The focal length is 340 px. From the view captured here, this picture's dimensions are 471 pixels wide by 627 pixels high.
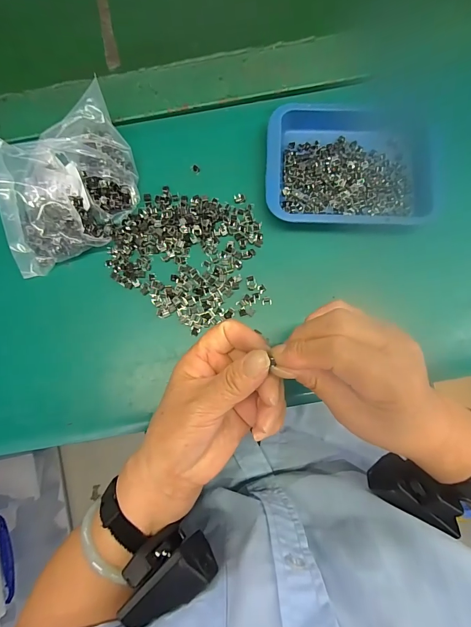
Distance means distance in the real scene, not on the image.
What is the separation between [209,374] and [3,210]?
0.229 meters

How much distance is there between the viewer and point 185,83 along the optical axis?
354mm

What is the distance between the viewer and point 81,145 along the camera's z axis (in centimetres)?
29.1

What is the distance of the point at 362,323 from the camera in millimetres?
187

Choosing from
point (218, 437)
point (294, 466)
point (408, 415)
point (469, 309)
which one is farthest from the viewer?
point (294, 466)

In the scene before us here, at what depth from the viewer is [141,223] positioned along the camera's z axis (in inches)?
12.82

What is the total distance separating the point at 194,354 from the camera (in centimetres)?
23.8

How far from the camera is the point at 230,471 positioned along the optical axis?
0.376m

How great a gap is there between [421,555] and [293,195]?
0.296m

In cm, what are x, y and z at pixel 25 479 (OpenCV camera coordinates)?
(-53.2, 42.1, 84.9)

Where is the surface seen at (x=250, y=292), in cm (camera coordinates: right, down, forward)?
(1.4, -1.9, 31.8)

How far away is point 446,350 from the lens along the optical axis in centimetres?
31.5

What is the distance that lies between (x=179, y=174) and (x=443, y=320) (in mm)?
287

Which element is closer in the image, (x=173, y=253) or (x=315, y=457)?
(x=173, y=253)

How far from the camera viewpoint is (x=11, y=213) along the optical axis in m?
0.291

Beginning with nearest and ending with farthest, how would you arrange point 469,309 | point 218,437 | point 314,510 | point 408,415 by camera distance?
point 408,415 < point 218,437 < point 314,510 < point 469,309

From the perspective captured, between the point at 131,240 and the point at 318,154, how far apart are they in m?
0.198

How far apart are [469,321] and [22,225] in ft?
1.348

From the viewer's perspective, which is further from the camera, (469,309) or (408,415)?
(469,309)

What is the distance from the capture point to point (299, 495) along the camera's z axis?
0.993ft

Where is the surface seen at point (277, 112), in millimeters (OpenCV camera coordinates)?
(40, -189, 324)

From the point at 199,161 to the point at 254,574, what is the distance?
343 millimetres

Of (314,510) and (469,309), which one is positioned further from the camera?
(469,309)
